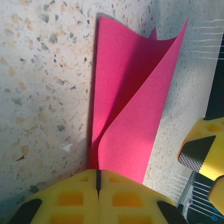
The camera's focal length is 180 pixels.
fingers-to-paper plane near <125, 117> vertical offset, tool frame: 0.021 m up
the paper plane near <125, 117> L/R of the fingertips: right
forward end effector travel left to the paper plane near <125, 117>: 0.027 m
